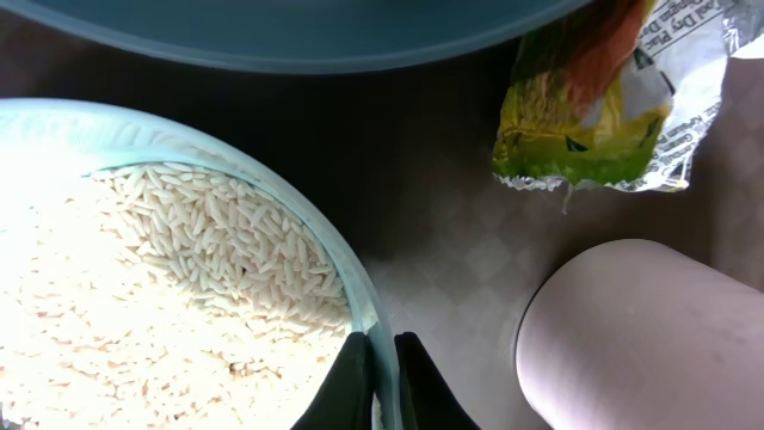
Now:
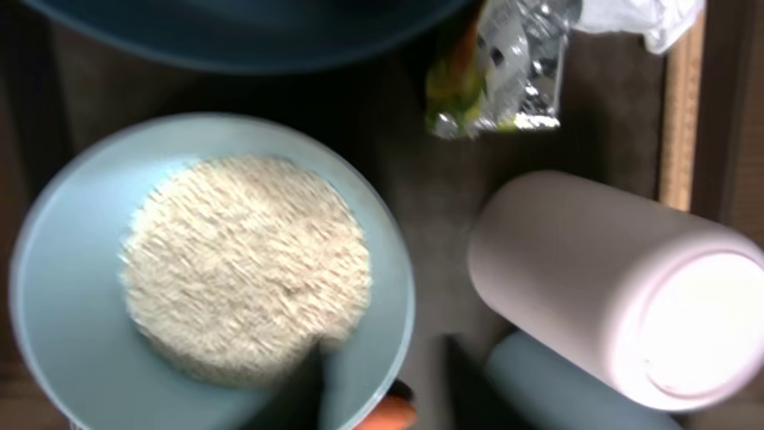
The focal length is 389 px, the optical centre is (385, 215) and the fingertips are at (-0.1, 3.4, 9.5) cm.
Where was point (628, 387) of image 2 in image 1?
out of view
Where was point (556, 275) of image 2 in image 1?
out of view
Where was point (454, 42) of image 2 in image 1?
[574, 50]
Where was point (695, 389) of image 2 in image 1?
out of view
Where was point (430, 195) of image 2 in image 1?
[478, 257]
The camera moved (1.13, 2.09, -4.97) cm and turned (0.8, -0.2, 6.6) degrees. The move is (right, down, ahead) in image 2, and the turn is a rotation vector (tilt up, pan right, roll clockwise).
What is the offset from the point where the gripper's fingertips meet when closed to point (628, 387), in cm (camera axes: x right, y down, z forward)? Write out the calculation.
Same point in image 1: out of view, so can't triangulate
Depth by eye ≈ 10.9 cm
Right of the camera = (x - centre x) * depth / focal length = (628 - 385) * 10.9 / 389 = 6.8 cm
Down from the camera = (y - centre y) * depth / focal length = (387 - 215) * 10.9 / 389 = 4.8 cm
Offset = (right, down, depth) - fingertips = (6.8, 4.8, 10.9) - (-0.1, 3.4, 9.5) = (6.9, 1.4, 1.4) cm
Would the fingertips close on that exact spot? no
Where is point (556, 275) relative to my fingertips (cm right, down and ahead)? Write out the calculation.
Same point in image 1: out of view, so can't triangulate
Depth by eye ≈ 12.7 cm
Right of the camera = (x - centre x) * depth / focal length = (556 - 385) * 12.7 / 389 = 5.6 cm
Down from the camera = (y - centre y) * depth / focal length = (275 - 215) * 12.7 / 389 = 2.0 cm
Offset = (right, down, depth) - fingertips = (5.6, 2.0, 12.7) - (-0.1, 3.4, 9.5) = (5.7, -1.4, 3.2) cm
Would the fingertips close on that exact spot? no
